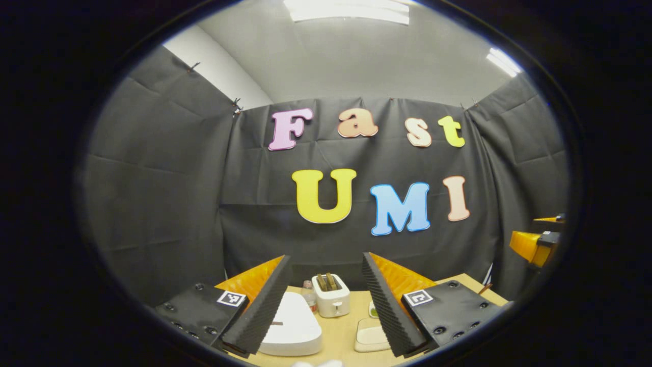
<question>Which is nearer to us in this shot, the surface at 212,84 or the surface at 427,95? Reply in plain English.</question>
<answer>The surface at 212,84 is closer to the camera.</answer>
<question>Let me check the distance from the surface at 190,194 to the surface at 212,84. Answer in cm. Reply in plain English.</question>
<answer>Just about 91.8 centimetres.</answer>
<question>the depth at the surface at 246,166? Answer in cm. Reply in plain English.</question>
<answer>101.2 centimetres or so.</answer>
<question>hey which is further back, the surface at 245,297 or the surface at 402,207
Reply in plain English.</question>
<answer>The surface at 402,207 lies farther out.</answer>
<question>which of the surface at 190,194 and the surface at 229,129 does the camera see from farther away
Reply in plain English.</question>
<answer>The surface at 229,129, by depth.</answer>
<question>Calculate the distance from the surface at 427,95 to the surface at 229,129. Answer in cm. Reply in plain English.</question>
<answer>My estimate is 282.8 centimetres.</answer>
